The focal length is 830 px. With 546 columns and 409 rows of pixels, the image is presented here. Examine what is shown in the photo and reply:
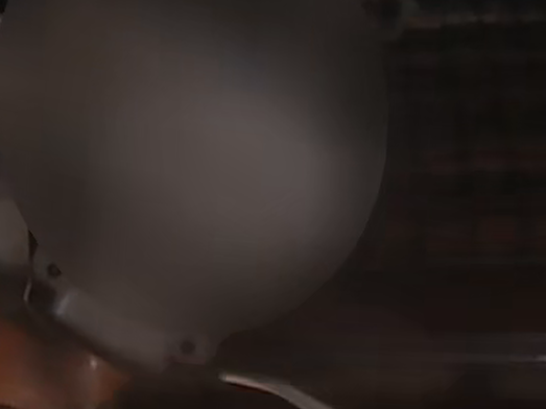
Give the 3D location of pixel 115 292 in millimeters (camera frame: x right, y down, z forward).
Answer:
(-74, 42, 392)

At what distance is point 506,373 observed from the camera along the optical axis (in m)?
0.511

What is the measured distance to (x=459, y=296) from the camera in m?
0.553

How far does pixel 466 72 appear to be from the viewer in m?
0.816

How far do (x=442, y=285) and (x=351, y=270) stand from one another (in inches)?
2.48

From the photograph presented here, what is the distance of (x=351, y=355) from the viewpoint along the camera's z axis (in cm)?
52.2

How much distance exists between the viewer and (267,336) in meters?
0.518

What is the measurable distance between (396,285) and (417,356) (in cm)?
5.7

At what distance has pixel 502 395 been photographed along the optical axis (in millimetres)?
510

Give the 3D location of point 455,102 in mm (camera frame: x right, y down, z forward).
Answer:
(165, -90, 765)

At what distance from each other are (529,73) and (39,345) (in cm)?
58.7

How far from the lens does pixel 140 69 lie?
53.1 cm

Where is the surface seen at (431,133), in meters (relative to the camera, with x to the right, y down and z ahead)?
(0.135, -0.059, 0.719)

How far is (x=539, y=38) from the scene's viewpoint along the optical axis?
88.1cm

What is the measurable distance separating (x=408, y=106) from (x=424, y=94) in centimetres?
3.2

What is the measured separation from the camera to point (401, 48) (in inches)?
34.08
